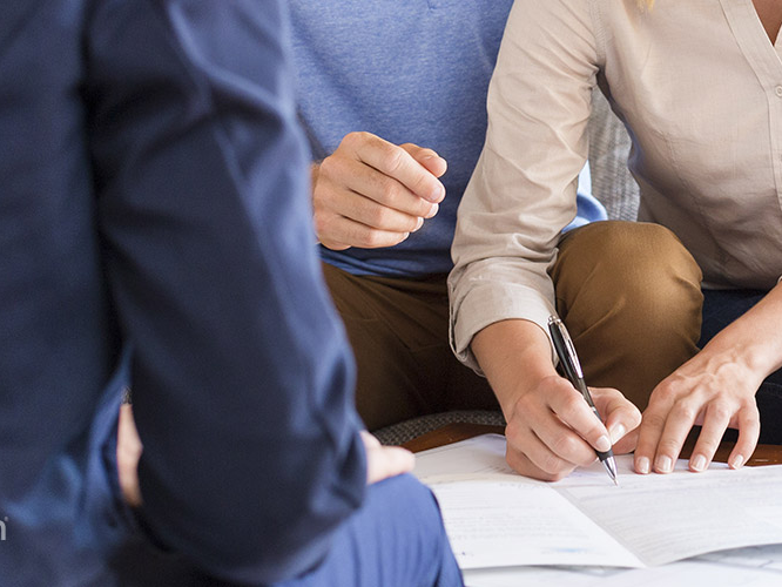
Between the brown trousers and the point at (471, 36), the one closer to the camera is the brown trousers.
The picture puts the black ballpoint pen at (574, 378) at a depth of one hundred twenty-seven centimetres.
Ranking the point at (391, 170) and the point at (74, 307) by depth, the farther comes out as the point at (391, 170).
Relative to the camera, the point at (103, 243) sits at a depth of seventy-eight centimetres.
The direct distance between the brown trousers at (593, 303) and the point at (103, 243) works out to sixty-six centimetres.
